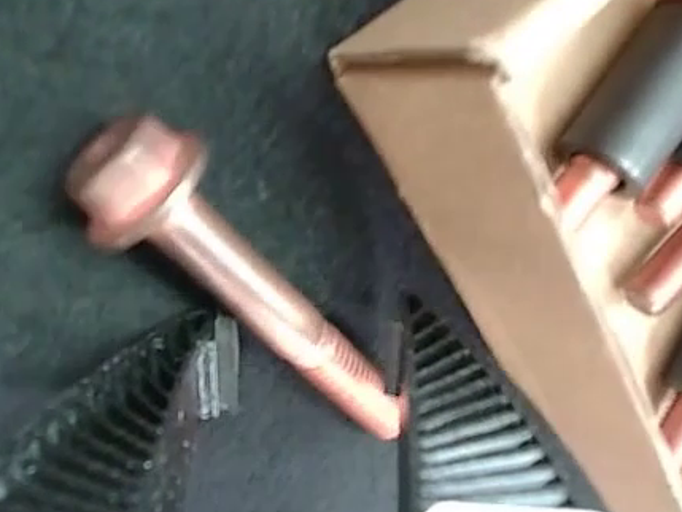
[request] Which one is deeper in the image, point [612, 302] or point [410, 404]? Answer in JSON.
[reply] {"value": "point [612, 302]"}
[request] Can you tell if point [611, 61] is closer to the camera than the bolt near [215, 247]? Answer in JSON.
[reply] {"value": false}
